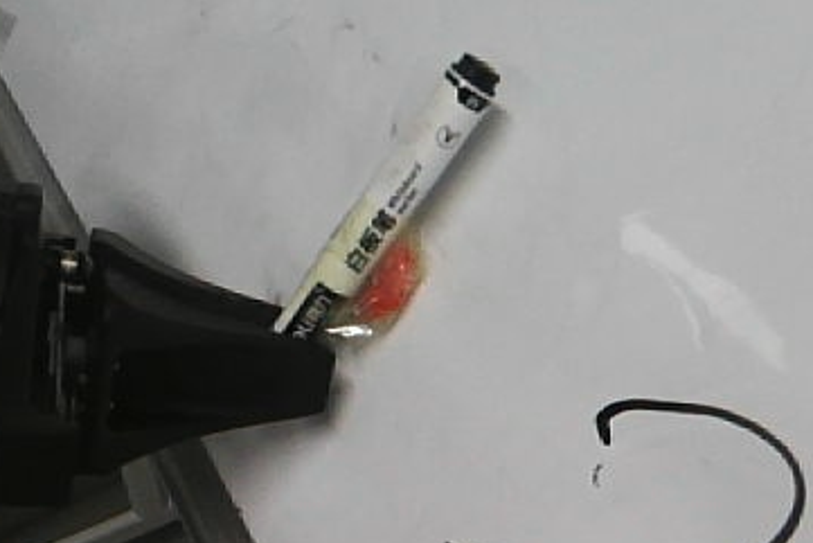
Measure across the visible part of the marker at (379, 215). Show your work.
Real size ≈ 9.8 cm
Edges: (296, 335), (486, 64)
Size in pixels = √((486 − 296)² + (335 − 64)²) = 331 px
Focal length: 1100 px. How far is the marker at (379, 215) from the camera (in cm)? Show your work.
Depth = focal length × real size / size in pixels = 1100 × 9.8 / 331 = 32.6 cm
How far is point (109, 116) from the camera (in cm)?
48.6
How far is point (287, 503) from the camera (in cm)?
35.7
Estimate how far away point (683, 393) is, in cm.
27.1
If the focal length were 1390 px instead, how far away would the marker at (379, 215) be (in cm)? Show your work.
Depth = focal length × real size / size in pixels = 1390 × 9.8 / 331 = 41.2 cm
